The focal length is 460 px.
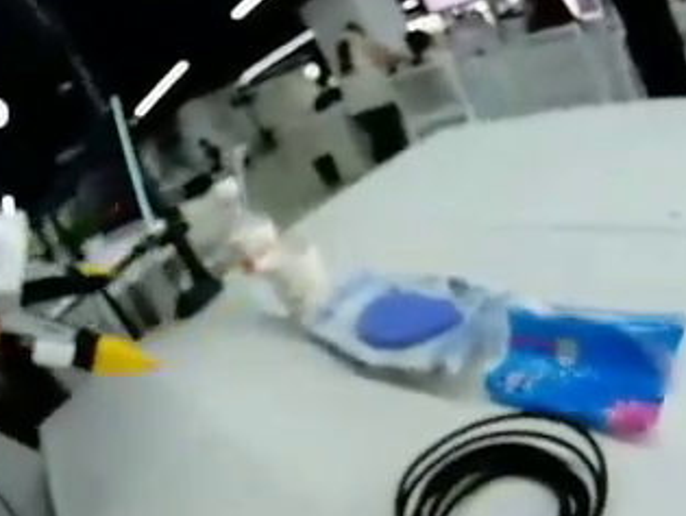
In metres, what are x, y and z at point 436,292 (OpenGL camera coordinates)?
(0.089, -0.031, -0.430)

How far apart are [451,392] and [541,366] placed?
6.8cm

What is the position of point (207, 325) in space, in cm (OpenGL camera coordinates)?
(-19.4, -9.4, -64.0)

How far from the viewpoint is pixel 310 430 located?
1.114 feet

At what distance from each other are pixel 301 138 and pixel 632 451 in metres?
4.646

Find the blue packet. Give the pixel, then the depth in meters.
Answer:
(589, 364), 0.262 meters

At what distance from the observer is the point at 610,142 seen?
645 mm

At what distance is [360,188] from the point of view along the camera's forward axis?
97.5 cm

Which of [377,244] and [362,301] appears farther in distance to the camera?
[377,244]

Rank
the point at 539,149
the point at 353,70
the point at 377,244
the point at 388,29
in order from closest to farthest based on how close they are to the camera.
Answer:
the point at 377,244 → the point at 539,149 → the point at 353,70 → the point at 388,29

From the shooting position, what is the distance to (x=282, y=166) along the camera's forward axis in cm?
474.0

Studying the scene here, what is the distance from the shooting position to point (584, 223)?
45.0 cm

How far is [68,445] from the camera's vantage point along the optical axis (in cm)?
49.3

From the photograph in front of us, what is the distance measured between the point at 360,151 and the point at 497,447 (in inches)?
175.56

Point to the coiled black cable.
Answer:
(501,493)

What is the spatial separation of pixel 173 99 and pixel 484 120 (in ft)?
14.070

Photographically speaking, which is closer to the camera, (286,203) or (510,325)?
(510,325)

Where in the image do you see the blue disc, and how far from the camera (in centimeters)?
(403,318), 40.7 centimeters

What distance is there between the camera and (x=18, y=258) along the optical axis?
289 mm

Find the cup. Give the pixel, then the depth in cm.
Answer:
[299, 275], 47.7 cm

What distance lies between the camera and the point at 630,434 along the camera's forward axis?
0.697ft
